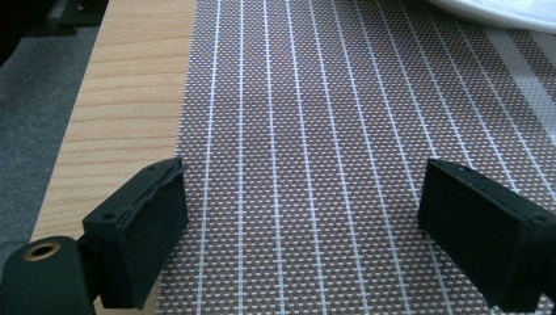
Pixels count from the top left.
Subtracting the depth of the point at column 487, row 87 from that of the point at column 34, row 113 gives 85.1 cm.
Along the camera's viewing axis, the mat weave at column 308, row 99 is 12.5 cm out.
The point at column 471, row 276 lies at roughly 7.0 cm from the camera.
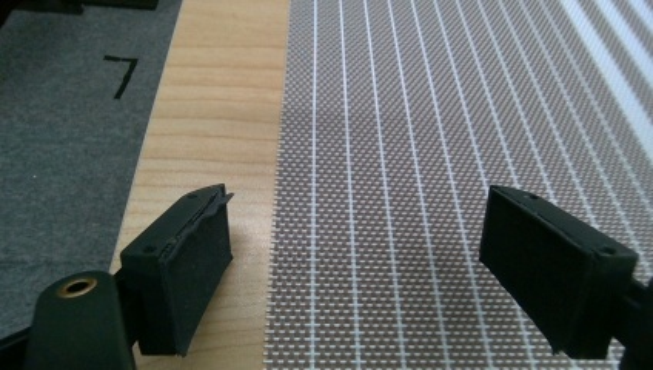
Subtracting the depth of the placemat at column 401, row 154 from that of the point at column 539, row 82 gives 2.7 cm.
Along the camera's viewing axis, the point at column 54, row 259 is 74.7 cm out.
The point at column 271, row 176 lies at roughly 11.8 cm from the camera.
